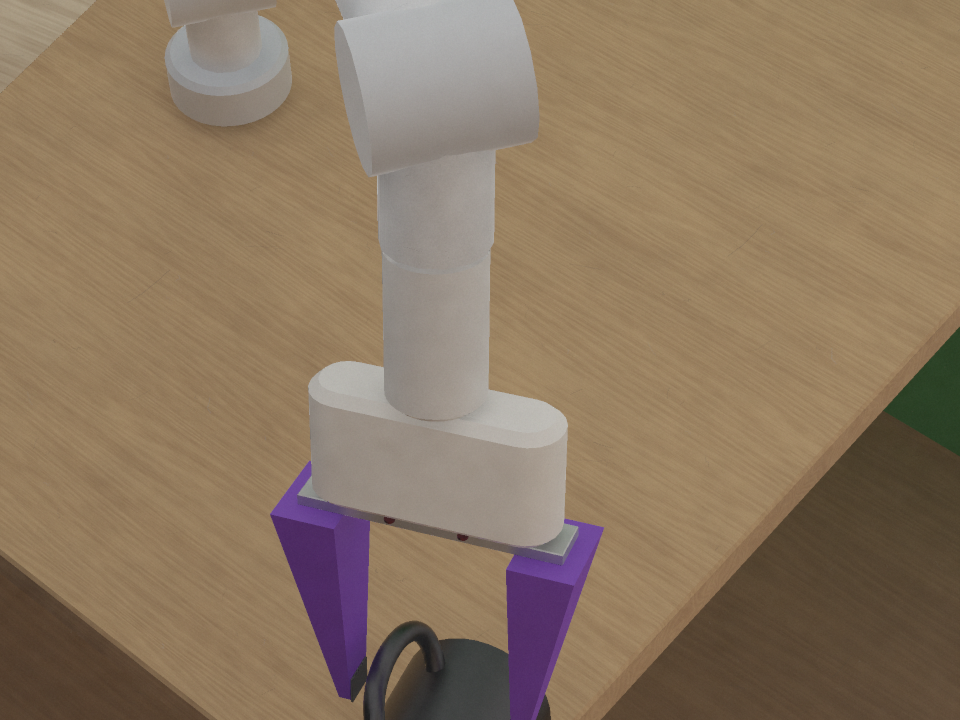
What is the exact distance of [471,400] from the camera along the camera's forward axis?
0.902m

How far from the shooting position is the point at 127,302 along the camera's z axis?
1313 mm

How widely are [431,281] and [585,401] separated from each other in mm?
405

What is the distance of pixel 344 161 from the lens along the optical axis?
1383 mm

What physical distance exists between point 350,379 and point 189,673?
0.286 m

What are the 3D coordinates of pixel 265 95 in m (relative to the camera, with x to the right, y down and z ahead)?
(-0.137, -0.169, 1.392)

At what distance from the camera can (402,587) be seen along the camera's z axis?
118.0 centimetres

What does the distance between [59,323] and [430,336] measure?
0.485m

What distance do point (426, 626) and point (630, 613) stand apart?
0.166 meters

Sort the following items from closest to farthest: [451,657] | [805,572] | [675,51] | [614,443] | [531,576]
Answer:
[531,576], [451,657], [614,443], [675,51], [805,572]

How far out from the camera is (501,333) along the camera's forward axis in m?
1.291

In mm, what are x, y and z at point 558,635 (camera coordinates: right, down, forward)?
(34, 119, 944)

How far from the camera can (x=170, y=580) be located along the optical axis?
1.186 meters

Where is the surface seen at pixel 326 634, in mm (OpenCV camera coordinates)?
(-70, 125, 997)

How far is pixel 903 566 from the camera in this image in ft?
7.238

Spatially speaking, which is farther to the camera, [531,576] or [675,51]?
[675,51]

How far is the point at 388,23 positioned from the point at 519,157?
0.567 metres

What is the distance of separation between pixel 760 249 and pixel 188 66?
0.381 m

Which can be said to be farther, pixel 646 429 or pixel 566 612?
pixel 646 429

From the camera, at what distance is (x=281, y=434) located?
4.093 ft

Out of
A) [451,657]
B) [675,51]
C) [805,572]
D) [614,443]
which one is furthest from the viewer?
[805,572]

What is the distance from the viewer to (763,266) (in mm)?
1320

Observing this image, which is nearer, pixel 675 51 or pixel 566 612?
pixel 566 612
